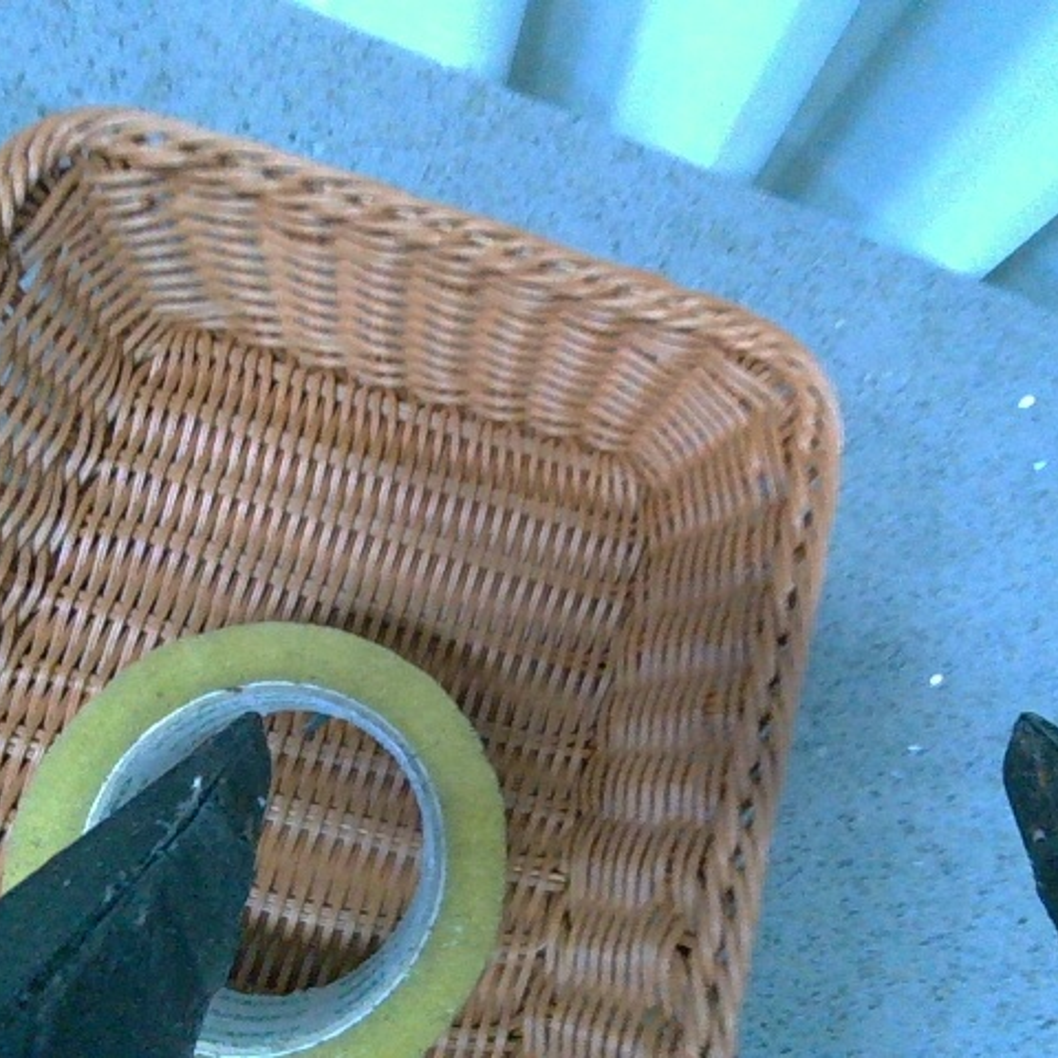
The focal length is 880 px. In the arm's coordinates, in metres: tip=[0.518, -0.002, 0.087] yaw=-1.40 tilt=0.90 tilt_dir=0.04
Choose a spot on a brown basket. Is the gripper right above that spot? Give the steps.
Brown basket: at (197, 380)
Spot straight below the gripper: (488, 807)
Offset right in the image ≈ -0.094 m
Offset up in the image ≈ 0.131 m
Image right, in the arm's axes = (cos(yaw), sin(yaw)) = (cos(-1.40), sin(-1.40)) = (0.170, -0.985)
Image up, in the arm's axes = (-sin(yaw), cos(yaw)) = (0.985, 0.170)
Move = offset right × image right + offset up × image up = -0.094 × (0.170, -0.985) + 0.131 × (0.985, 0.170) = (0.113, 0.115) m
Goal = tip + move = (0.518, -0.002) + (0.113, 0.115) = (0.631, 0.113) m
Distance to move = √(0.113² + 0.115²) = 0.161 m
Lined up (within 0.02 m)? 0.161 ≥ 0.02, so no
